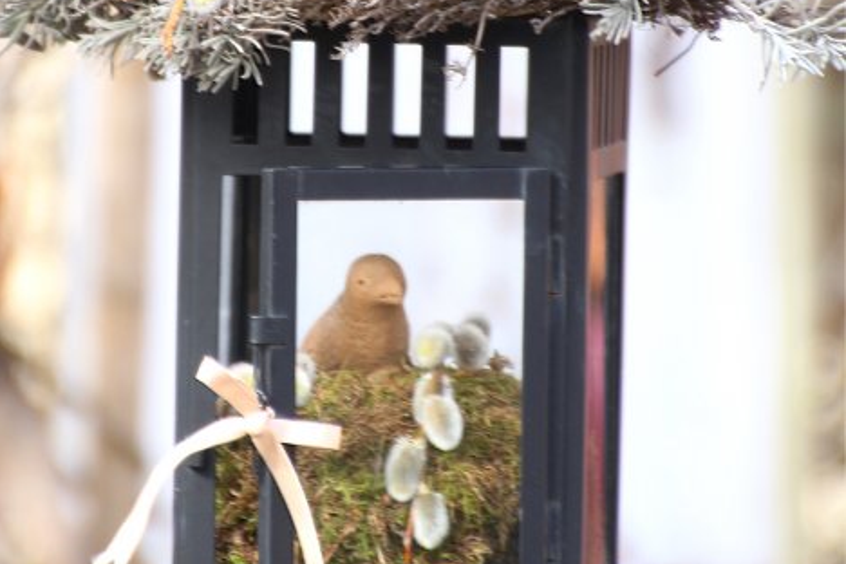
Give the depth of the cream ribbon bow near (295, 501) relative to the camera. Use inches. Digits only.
31.9
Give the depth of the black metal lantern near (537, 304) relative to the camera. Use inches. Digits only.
32.8
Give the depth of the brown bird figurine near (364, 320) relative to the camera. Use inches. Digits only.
33.2
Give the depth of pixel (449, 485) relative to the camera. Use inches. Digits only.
33.0
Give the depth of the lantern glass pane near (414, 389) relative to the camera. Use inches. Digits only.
33.1
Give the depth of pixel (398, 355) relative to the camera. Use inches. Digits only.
33.4
